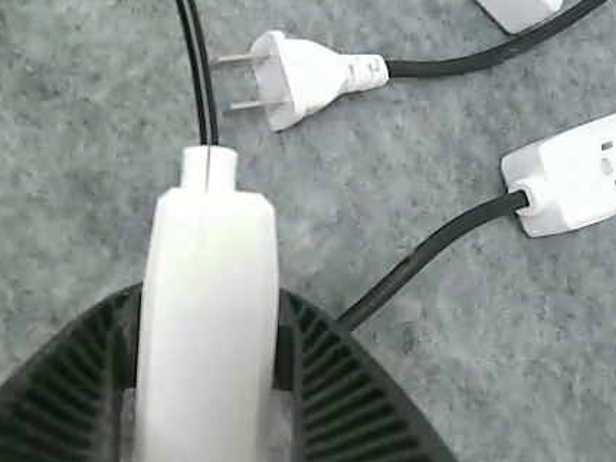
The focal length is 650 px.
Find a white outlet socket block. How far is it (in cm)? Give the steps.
Pixel: (206, 363)
Edges: (139, 323), (276, 333)
Size in pixels = √((276 − 139)² + (333 − 323)²) = 137 px
Physical size ≈ 2.4 cm
Depth = focal length × physical size / size in pixels = 650 × 2.4 / 137 = 11.4 cm
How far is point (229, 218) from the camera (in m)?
0.120
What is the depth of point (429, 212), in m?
0.192
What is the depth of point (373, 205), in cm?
18.2
